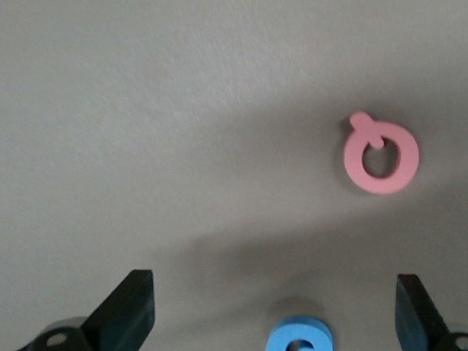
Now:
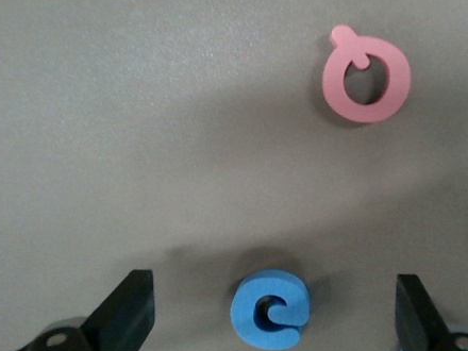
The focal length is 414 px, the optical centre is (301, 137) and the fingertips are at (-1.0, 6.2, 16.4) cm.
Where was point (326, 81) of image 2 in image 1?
[346, 158]
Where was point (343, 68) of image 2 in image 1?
[361, 149]
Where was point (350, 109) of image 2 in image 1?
[366, 181]
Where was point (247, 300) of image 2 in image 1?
[279, 343]
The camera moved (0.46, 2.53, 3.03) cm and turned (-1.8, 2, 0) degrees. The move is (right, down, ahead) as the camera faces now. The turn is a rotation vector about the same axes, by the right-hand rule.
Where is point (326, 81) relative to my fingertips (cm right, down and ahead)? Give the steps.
In image 1: (346, 158)
Lens distortion: small
With the camera's turn undone = (346, 158) rotated by (1.8, -2, 0) degrees = (331, 145)
Shift in y = 145 - 81 = 64 px
Pixels from centre = 145 - 137 = 8 px
Depth = (focal length * move down - pixels from centre * move ahead) / shift = (414 * 2.53 - 8 * 3.03) / 64 = (1047.42 - 24.24) / 64 = 1023.18 / 64 = 16.0 cm
Right of the camera = (x - centre x) * depth / focal length = (326 - 301) * 16.0 / 414 = 1.0 cm
Down from the camera = (y - centre y) * depth / focal length = (81 - 137) * 16.0 / 414 = -2.2 cm
From the fingertips = (right, down, depth) - fingertips = (1.0, -2.2, 16.0) - (-1.0, 6.2, 16.4) = (2.0, -8.4, -0.4) cm
Between the fingers? no
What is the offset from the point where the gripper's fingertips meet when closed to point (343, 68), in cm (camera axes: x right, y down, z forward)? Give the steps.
In image 1: (361, 149)
Lens distortion: small
With the camera's turn undone = (361, 149) rotated by (1.8, -2, 0) degrees = (346, 136)
Shift in y = 136 - 68 = 68 px
Pixels from centre = 136 - 137 = -1 px
Depth = (focal length * move down - pixels from centre * move ahead) / shift = (414 * 2.53 - (-1) * 3.03) / 68 = (1047.42 - (-3.03)) / 68 = 1050.45 / 68 = 15.4 cm
Right of the camera = (x - centre x) * depth / focal length = (343 - 301) * 15.4 / 414 = 1.6 cm
Down from the camera = (y - centre y) * depth / focal length = (68 - 137) * 15.4 / 414 = -2.6 cm
From the fingertips = (right, down, depth) - fingertips = (1.6, -2.6, 15.4) - (-1.0, 6.2, 16.4) = (2.6, -8.8, -1.0) cm
Between the fingers? no
